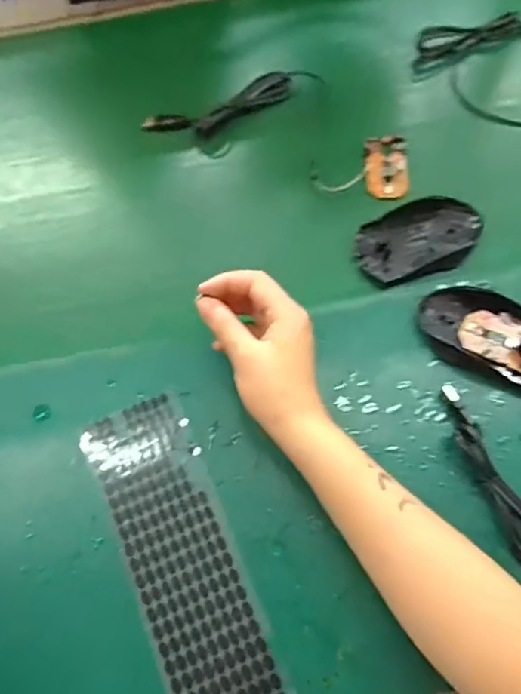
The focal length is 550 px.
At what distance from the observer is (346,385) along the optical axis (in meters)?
0.441

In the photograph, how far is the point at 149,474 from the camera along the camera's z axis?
16.45 inches

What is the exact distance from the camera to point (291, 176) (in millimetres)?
589

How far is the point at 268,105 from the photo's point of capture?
57.2 cm

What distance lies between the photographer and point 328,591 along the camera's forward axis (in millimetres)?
379

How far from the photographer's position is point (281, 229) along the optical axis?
602mm

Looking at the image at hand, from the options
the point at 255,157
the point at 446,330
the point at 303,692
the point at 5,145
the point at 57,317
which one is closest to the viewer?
the point at 303,692

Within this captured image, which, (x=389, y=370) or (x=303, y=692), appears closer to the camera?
(x=303, y=692)

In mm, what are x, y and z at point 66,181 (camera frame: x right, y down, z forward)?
(-186, -157, 543)

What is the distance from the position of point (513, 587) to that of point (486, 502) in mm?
75

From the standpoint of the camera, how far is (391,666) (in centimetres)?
35.8

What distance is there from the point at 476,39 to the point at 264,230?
0.925 ft

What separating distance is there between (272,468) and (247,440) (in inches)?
1.21

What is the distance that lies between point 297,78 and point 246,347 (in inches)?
13.31

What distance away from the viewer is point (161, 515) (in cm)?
40.5

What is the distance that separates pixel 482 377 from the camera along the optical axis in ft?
1.411

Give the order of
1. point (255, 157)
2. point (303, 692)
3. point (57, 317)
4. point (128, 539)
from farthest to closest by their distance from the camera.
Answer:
1. point (255, 157)
2. point (57, 317)
3. point (128, 539)
4. point (303, 692)

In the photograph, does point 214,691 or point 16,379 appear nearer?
point 214,691

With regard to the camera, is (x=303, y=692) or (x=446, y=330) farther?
(x=446, y=330)

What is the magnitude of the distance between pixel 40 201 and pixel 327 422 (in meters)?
0.353

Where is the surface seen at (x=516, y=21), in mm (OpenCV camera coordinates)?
(257, -325, 575)

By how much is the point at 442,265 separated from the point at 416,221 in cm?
4.9

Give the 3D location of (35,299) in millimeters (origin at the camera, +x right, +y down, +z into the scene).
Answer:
(-203, -41, 503)
